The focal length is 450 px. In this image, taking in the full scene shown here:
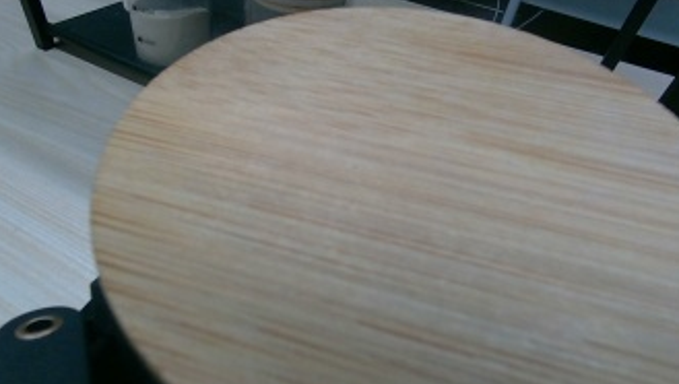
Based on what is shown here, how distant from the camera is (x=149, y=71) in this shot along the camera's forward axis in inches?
11.99

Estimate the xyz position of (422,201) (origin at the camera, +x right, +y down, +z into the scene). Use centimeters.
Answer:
(1.1, 0.1, 6.1)

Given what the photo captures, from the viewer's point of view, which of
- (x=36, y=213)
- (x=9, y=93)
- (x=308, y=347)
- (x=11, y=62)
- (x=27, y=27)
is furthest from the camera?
(x=27, y=27)

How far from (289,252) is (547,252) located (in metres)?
0.032

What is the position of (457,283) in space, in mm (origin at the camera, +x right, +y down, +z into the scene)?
(14, 11, 53)

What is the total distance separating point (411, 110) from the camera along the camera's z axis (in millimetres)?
74

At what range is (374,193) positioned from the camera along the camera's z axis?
0.202ft

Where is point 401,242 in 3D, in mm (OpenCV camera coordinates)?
(8, 6, 57)

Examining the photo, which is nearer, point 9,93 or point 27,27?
point 9,93

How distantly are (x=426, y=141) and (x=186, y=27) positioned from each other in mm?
279

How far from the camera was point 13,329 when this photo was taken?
6.6cm

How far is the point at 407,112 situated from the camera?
7.4 centimetres

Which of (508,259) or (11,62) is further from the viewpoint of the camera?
(11,62)

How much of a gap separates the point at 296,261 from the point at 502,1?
235.7cm

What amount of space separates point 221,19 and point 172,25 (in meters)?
0.101

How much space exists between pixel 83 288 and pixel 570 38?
231.6 cm

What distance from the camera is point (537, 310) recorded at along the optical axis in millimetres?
52

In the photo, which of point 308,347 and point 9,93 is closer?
point 308,347

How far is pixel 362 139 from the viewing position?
0.069 metres

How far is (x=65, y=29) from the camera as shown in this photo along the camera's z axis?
33.1 centimetres

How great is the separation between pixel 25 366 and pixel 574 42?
2400 mm

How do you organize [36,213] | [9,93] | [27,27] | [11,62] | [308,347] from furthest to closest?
1. [27,27]
2. [11,62]
3. [9,93]
4. [36,213]
5. [308,347]

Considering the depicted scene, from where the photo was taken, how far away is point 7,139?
0.839 feet
